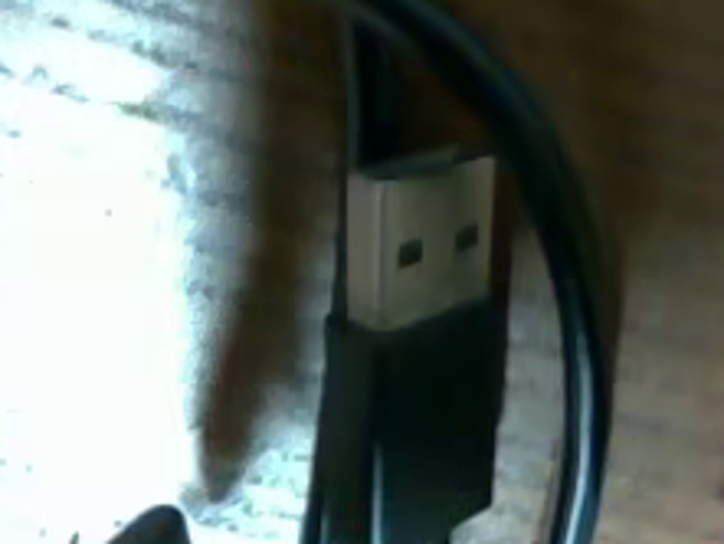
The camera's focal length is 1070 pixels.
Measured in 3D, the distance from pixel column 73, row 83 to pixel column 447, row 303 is 3.6 centimeters.
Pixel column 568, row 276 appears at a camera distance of 9.1 centimeters.
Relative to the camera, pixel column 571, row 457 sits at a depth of 9.9 centimeters.
